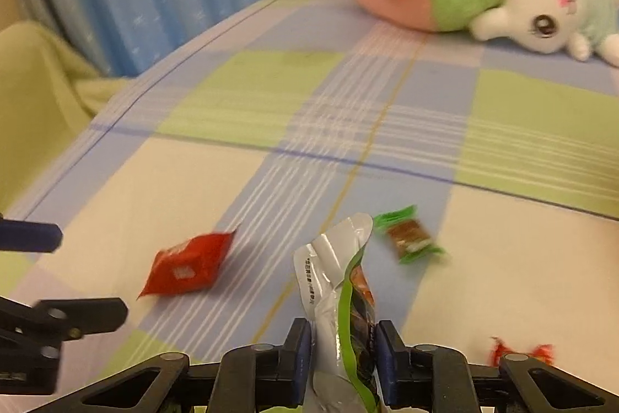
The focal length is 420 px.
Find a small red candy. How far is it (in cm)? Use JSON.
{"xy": [188, 266], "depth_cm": 22.9}
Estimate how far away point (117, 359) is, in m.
0.217
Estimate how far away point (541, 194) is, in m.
0.259
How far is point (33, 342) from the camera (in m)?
0.118
